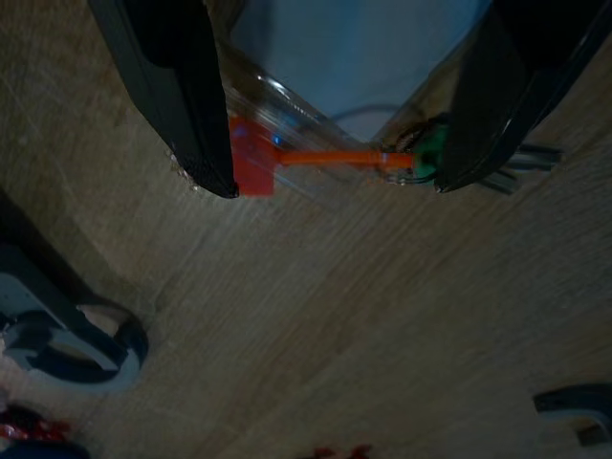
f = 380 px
[request] Tell which is farther away: the spot at column 485, row 314 or the spot at column 223, row 364.
[reply] The spot at column 223, row 364
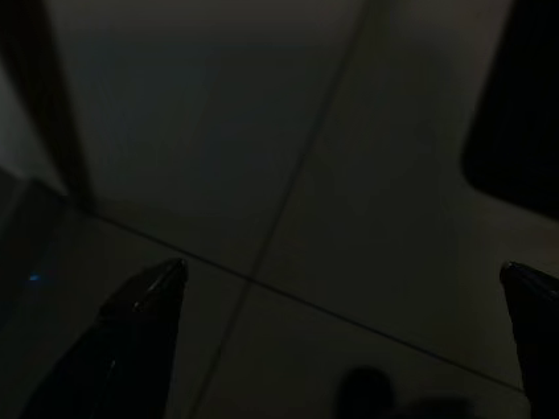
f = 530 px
[request] Tell which is farther away: the spot at column 4, row 329 or the spot at column 148, row 320.
[reply] The spot at column 4, row 329
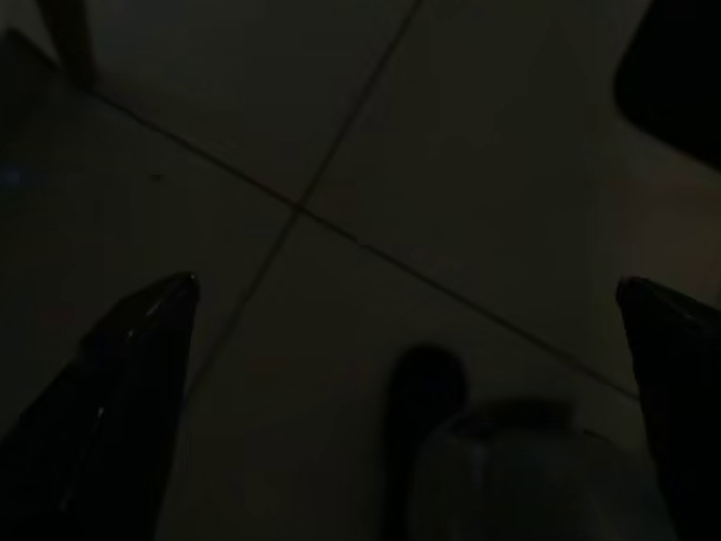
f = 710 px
[request] Tell which is farther away: the spot at column 85, row 48 or the spot at column 115, row 319.
[reply] The spot at column 85, row 48
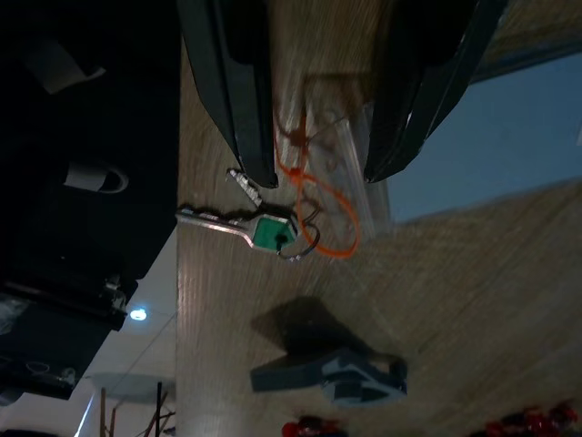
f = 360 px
[request] Tell which is farther away: the spot at column 521, row 248 or the spot at column 379, row 360.
[reply] The spot at column 379, row 360
